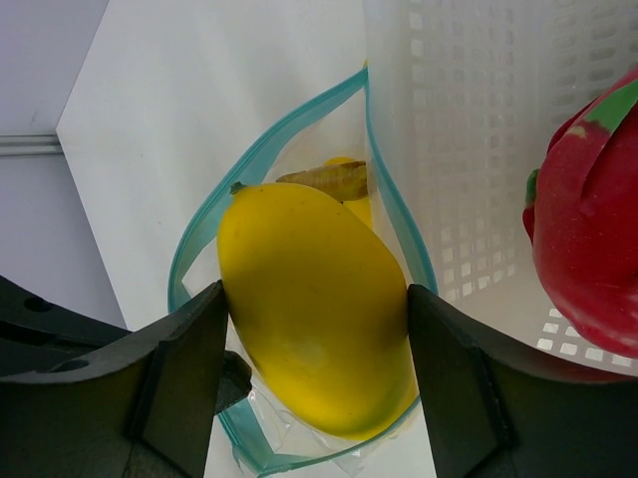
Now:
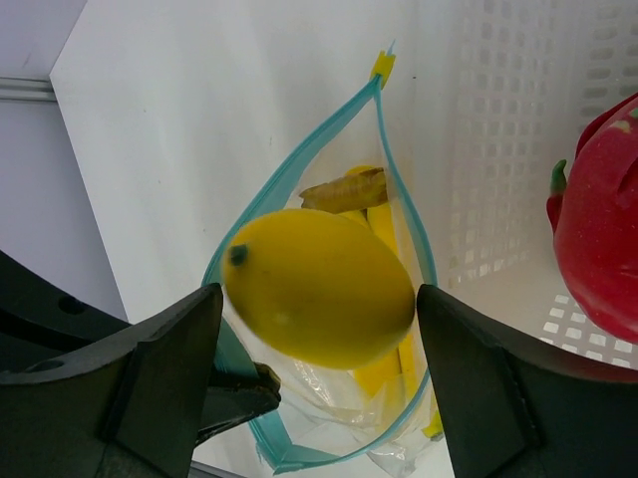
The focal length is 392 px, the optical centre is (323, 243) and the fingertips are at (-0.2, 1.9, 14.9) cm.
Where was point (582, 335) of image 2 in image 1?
[578, 350]
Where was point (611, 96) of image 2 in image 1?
[580, 102]
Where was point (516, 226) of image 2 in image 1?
[500, 241]
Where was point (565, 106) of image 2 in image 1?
[536, 114]
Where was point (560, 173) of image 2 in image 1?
[534, 184]
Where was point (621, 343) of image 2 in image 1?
[616, 357]
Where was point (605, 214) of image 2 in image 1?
[572, 223]
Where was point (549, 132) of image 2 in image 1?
[522, 143]
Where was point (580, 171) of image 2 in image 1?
[545, 180]
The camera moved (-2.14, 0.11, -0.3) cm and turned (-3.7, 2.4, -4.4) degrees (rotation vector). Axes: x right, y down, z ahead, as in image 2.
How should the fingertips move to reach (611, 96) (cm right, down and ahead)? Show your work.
In image 1: (580, 102)
Lens distortion: small
With the camera's turn undone = (580, 102) rotated by (3.7, -2.4, 4.4) degrees = (574, 97)
Shift in x = 574 − 611 = -37 px
Pixels from centre = 574 − 323 = 251 px
Depth = (focal length × move right − pixels from centre × move ahead) / shift = (392 × (-2.14) − 251 × (-0.3)) / (-37) = (-838.88 − (-75.3)) / (-37) = -763.58 / (-37) = 20.6 cm
Right of the camera ≈ 15.4 cm
Down from the camera ≈ -7.9 cm
Offset = (right, down, depth) − fingertips = (15.4, -7.9, 20.6) − (-0.2, 1.9, 14.9) = (15.6, -9.8, 5.7) cm
If I closed now, would that point be between the fingertips? no
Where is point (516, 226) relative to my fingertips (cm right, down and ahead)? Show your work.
In image 1: (500, 241)
Lens distortion: small
With the camera's turn undone = (500, 241) rotated by (3.7, -2.4, 4.4) degrees = (481, 229)
Shift in x = 481 − 516 = -35 px
Pixels from centre = 481 − 323 = 158 px
Depth = (focal length × move right − pixels from centre × move ahead) / shift = (392 × (-2.14) − 158 × (-0.3)) / (-35) = (-838.88 − (-47.4)) / (-35) = -791.48 / (-35) = 22.6 cm
Right of the camera ≈ 11.3 cm
Down from the camera ≈ -1.0 cm
Offset = (right, down, depth) − fingertips = (11.3, -1.0, 22.6) − (-0.2, 1.9, 14.9) = (11.5, -2.9, 7.7) cm
If I closed now, would that point be between the fingertips? no
